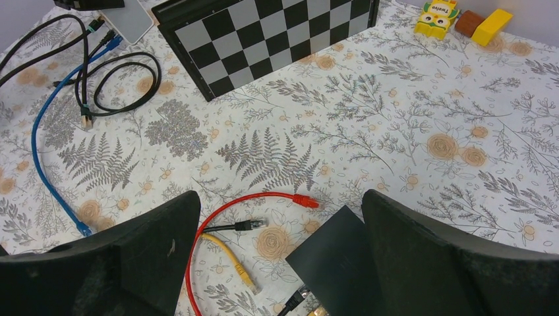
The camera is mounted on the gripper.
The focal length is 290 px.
Input: Which way is the black plug at (298, 300) from the gripper, left or right?
Output: right
Input: Estimate the camera's range to the black plug at (298, 300). Give it in centimeters. Just the number.
Output: 33.0
